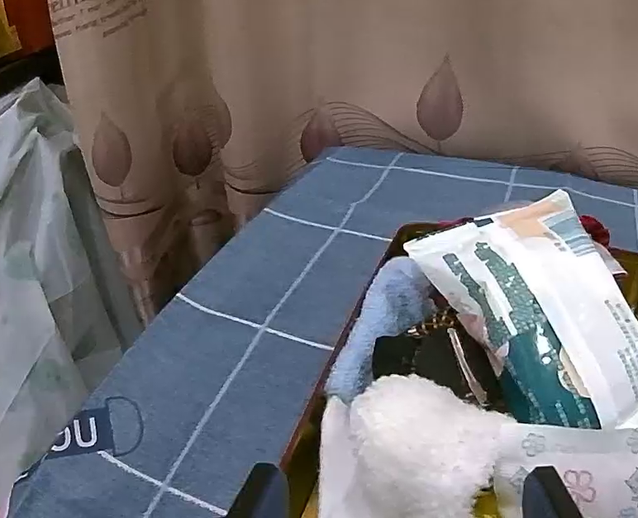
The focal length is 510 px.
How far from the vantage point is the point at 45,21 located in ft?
1.979

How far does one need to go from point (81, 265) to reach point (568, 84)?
0.653 meters

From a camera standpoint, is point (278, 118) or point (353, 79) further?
point (278, 118)

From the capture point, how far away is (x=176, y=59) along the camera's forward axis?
1.978 feet

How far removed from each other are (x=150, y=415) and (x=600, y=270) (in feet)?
0.861

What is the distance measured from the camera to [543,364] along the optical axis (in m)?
0.196

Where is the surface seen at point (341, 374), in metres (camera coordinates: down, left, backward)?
(0.055, -0.010, -0.239)

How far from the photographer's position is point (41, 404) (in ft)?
1.953

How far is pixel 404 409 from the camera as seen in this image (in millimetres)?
179

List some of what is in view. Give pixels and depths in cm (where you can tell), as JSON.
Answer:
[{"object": "table", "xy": [215, 363], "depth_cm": 31.9}, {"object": "white fluffy cloth", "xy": [421, 462]}]

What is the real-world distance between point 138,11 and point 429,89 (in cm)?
35.4

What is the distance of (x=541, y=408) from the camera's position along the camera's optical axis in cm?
18.9

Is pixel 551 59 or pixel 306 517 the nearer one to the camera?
pixel 306 517

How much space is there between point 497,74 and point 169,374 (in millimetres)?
396

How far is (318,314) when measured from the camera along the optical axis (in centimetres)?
34.8

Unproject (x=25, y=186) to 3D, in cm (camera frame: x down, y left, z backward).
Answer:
(-11.1, 40.1, -60.4)

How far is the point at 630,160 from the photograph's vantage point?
0.436 metres

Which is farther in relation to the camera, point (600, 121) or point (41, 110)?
point (41, 110)
